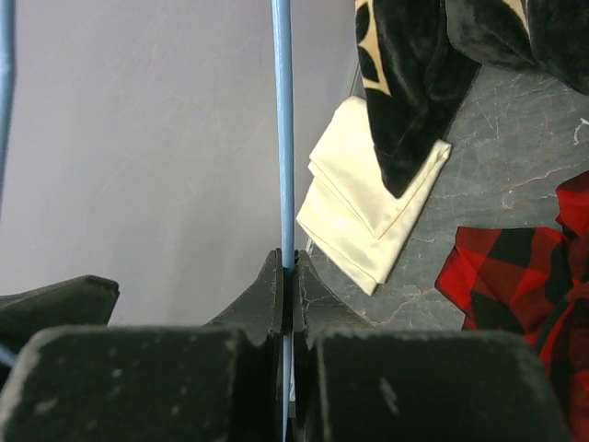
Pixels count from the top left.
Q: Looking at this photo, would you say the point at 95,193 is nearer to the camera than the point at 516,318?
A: nope
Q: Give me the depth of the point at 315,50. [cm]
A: 65.4 cm
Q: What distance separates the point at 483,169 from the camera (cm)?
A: 39.9 cm
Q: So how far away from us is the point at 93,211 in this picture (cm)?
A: 51.3 cm
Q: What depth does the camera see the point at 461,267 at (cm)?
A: 37.7 cm
